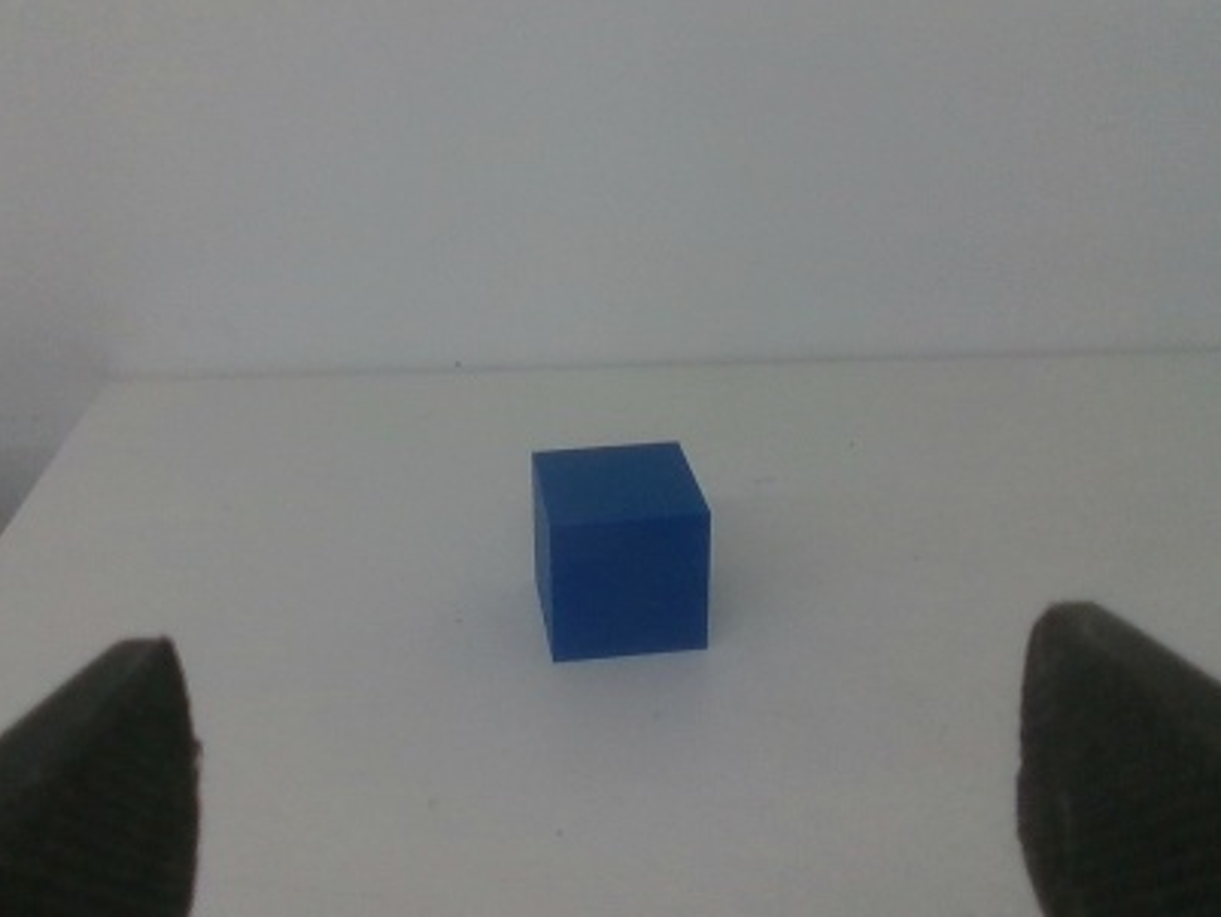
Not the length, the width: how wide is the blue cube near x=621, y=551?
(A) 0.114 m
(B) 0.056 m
(B) 0.056 m

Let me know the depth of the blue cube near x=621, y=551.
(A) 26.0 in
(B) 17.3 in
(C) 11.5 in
(B) 17.3 in

